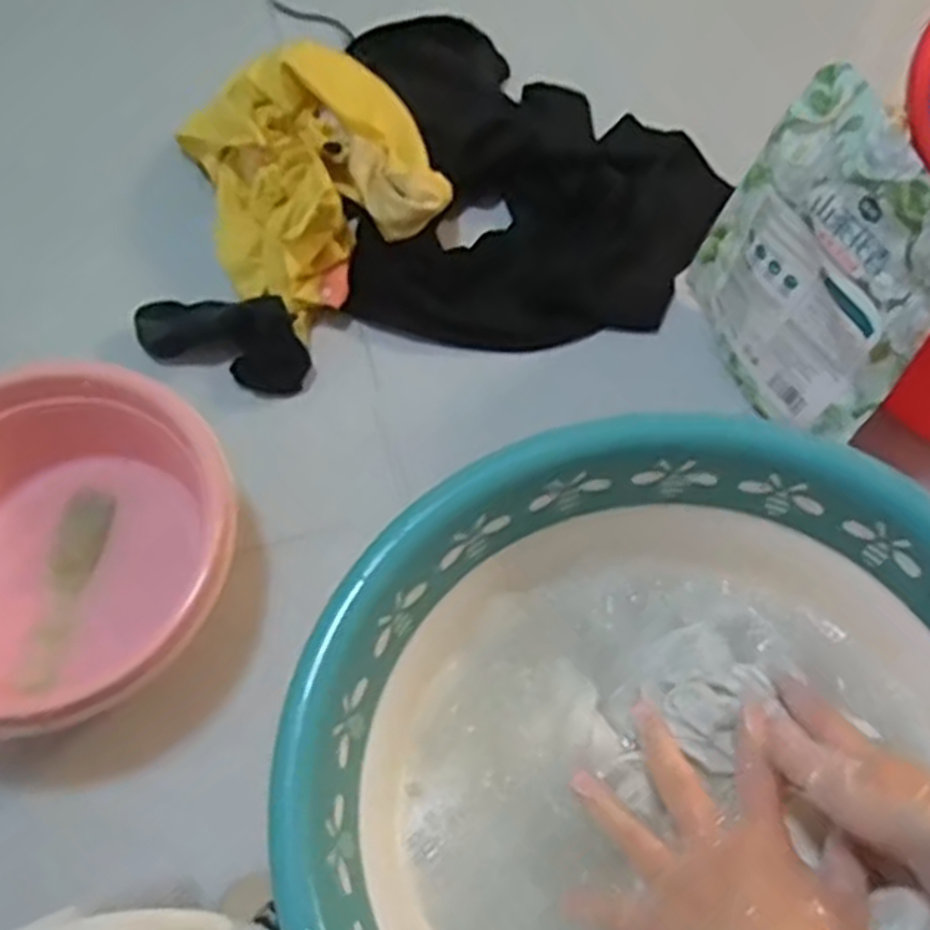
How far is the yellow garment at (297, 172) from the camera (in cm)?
93.1
